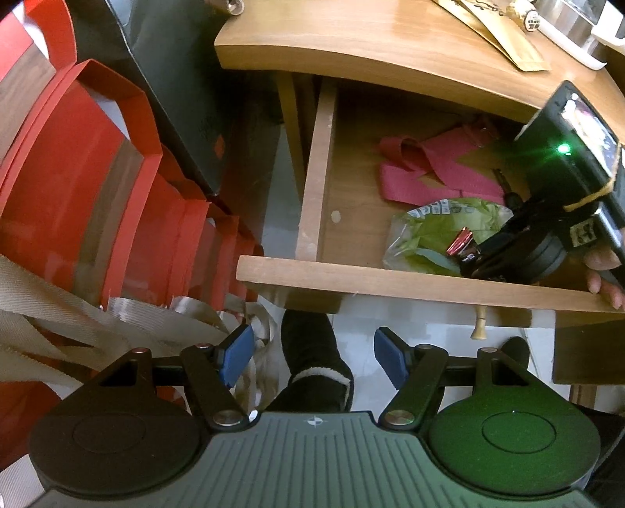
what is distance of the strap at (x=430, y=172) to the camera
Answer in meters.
0.350 m
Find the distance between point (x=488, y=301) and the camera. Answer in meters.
0.155 m
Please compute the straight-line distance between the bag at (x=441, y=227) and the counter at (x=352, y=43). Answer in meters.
0.208 m
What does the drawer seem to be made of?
Light-coloured wood
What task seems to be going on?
Someone seems to be opening or closing a drawer, or handling the things in it.
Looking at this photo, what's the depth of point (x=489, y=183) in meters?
0.333 m
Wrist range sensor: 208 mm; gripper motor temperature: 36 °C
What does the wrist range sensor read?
The wrist range sensor reads 208 mm.
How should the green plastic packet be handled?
Grip it gently to avoid tearing
